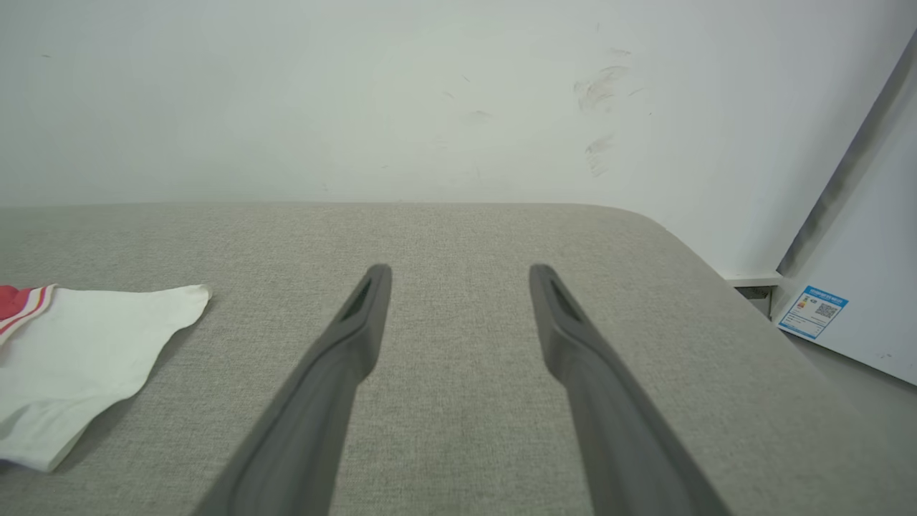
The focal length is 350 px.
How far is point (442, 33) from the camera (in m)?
0.500
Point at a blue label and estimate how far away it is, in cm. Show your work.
Pixel: (817, 311)
Edges: (797, 299), (827, 325)
Apparent size = √((827 - 797)² + (325 - 299)²) = 40 px
True size ≈ 8.0 cm
Distance = focal length × true size / apparent size = 350 × 8.0 / 40 = 70.0 cm
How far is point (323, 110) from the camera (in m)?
0.543
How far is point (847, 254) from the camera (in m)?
0.607
